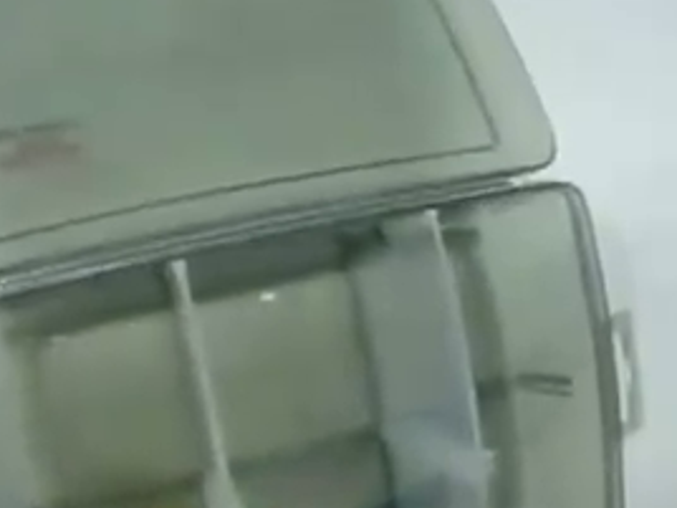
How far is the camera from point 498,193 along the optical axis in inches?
5.19

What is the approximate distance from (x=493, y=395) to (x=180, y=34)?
146mm

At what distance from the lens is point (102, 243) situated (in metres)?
0.106

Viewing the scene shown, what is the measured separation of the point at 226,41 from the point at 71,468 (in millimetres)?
127

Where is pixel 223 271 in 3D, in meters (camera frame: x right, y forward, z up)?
(-0.032, 0.146, -0.005)

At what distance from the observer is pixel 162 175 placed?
0.122 m

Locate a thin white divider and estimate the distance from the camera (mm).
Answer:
[200,395], 140 mm

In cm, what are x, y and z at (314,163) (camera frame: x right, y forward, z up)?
(-0.6, 13.8, 2.4)

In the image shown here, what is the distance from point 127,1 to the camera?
0.131 meters

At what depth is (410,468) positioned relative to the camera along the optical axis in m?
0.154

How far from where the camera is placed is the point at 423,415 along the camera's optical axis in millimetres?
130

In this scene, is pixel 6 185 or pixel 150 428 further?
pixel 150 428

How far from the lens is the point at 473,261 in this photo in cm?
17.3

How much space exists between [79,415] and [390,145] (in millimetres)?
113

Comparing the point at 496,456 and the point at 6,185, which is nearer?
the point at 6,185

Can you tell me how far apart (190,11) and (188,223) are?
0.068m

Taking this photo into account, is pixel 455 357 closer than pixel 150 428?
Yes

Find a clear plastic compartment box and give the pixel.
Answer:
(56, 453)

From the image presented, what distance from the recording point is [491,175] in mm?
138
